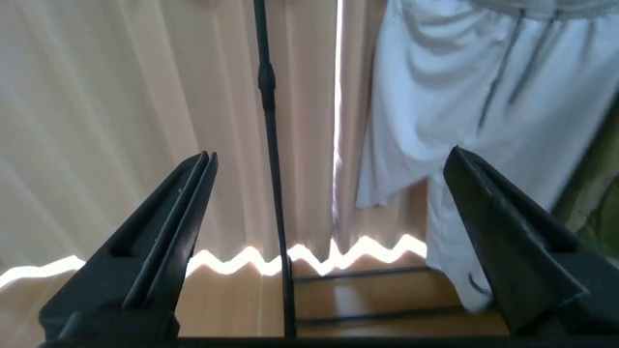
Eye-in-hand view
Estimate how far from the lens the spot at pixel x=506, y=110 is.
Approx. 22.8 in.
Estimate how far from the lens the spot at pixel x=143, y=38 is.
Approx. 29.4 in.
Estimate how far from the lens the spot at pixel x=292, y=251 is.
Approx. 50.8 in.
Estimate how far from the lens the spot at pixel x=39, y=179 is.
Approx. 39.8 in.
Estimate how far from the lens the spot at pixel x=233, y=304 is.
Approx. 47.2 in.
